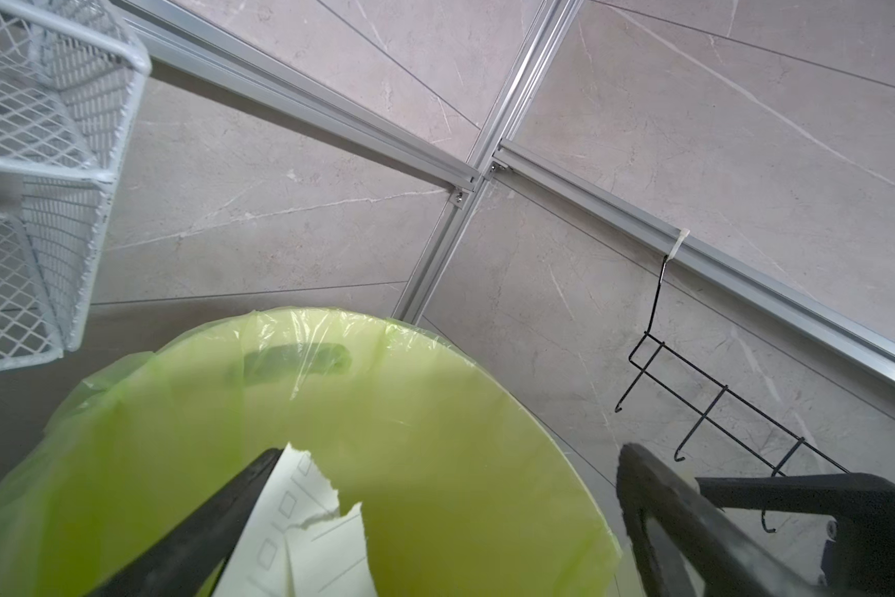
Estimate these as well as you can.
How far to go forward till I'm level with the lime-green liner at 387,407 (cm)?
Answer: 14.6 centimetres
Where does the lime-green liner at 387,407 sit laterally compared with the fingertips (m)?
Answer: 0.054 metres left
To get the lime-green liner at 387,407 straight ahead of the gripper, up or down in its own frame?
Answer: down
